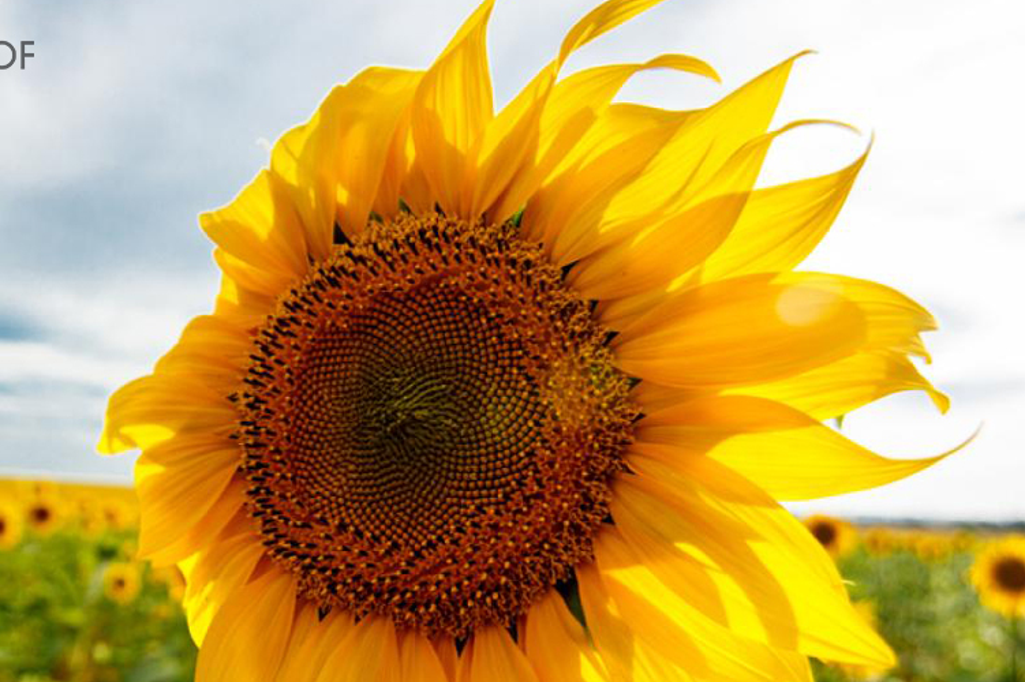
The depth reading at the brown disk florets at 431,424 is 12 inches.
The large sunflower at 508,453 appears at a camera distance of 12 inches.
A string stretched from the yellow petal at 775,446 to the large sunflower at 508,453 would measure 3 inches.
